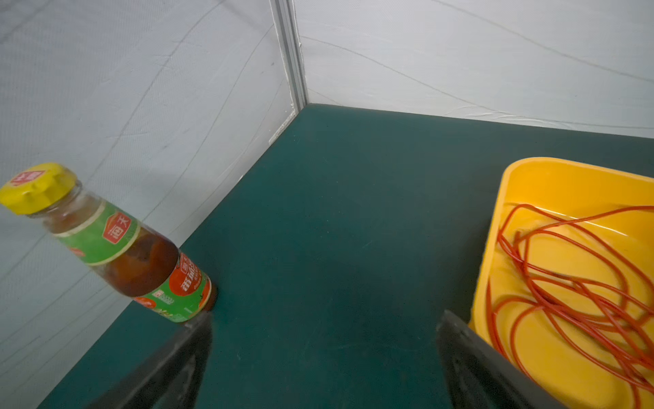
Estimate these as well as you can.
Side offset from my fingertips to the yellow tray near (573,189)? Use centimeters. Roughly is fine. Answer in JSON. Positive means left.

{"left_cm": -28}

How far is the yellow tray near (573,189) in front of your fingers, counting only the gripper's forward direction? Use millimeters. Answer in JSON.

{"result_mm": 166}

